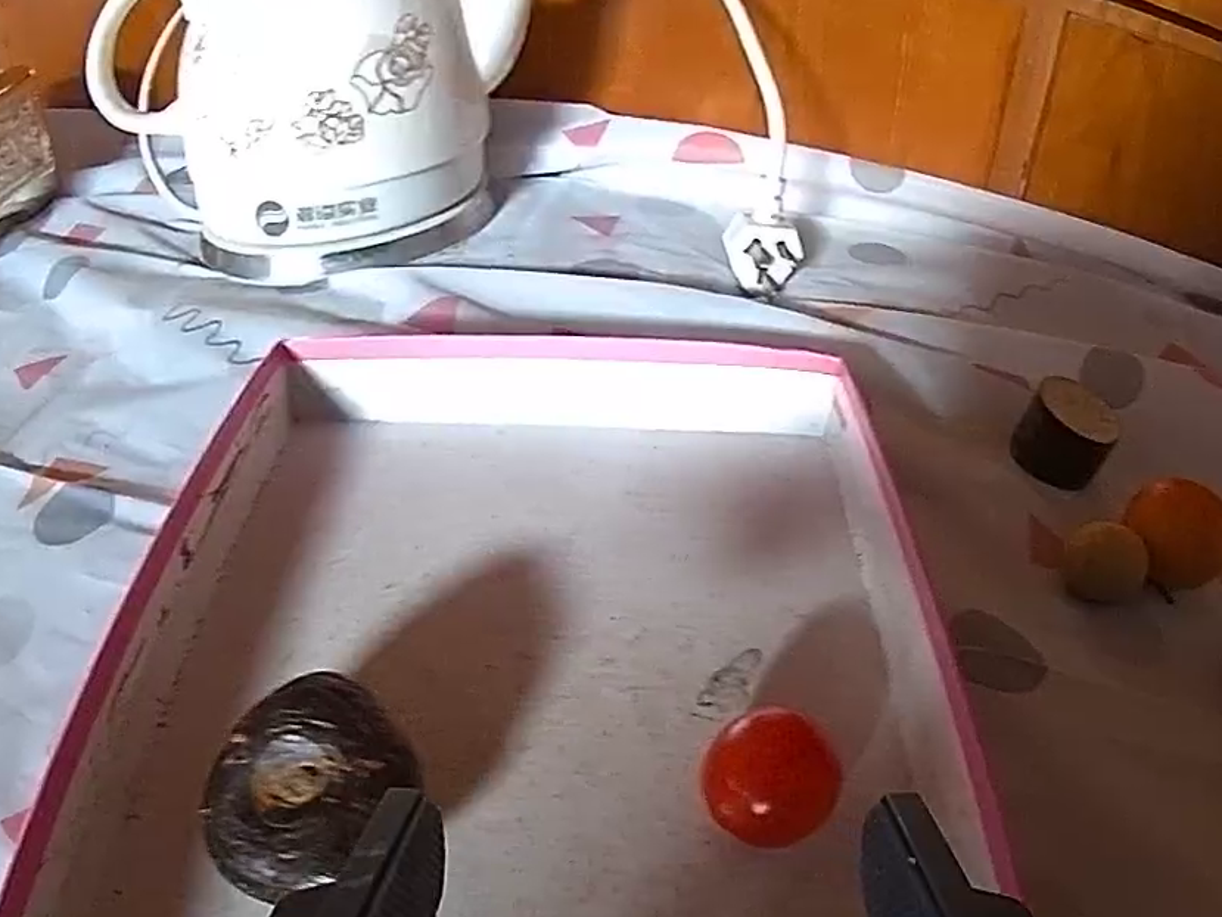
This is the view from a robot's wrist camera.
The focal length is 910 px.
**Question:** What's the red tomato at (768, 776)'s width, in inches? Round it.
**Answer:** About 1 in

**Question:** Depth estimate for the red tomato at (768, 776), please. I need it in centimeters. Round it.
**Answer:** About 17 cm

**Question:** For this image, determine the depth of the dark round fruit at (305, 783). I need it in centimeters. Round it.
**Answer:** About 16 cm

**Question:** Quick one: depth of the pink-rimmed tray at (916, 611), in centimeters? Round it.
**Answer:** About 21 cm

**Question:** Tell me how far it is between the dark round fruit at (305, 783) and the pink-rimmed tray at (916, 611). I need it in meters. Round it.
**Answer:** About 0.14 m

